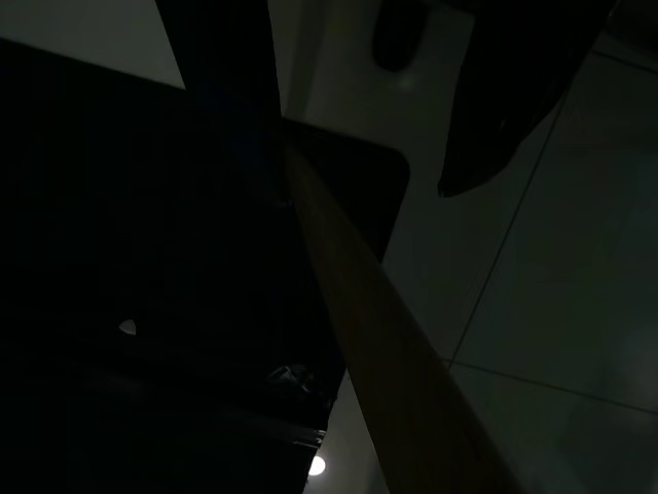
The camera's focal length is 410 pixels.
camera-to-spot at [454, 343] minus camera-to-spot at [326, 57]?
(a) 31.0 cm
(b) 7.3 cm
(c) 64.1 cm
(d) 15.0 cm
(d)
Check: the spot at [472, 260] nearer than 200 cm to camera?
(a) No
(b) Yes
(b)
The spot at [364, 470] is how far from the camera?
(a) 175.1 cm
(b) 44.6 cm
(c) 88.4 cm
(c)
